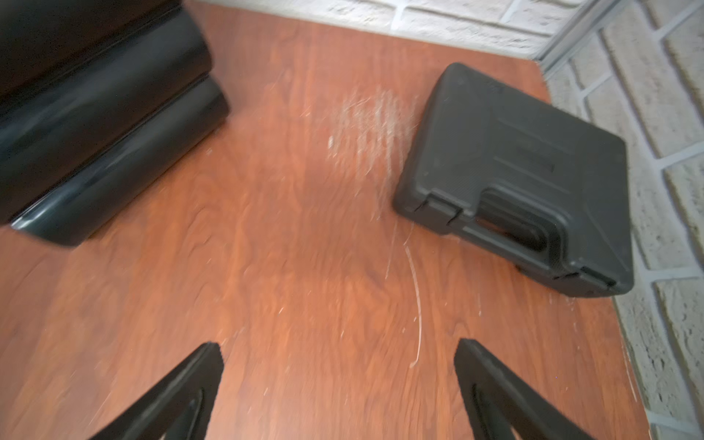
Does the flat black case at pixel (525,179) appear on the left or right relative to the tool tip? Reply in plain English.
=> Right.
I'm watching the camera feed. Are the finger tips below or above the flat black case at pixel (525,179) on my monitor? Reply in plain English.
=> In the 2D image, the finger tips are below the flat black case at pixel (525,179).
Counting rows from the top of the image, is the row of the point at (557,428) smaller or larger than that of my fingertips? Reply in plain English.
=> The row number is larger for the point at (557,428).
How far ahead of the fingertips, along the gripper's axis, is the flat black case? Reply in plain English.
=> It's 0.190 meters.
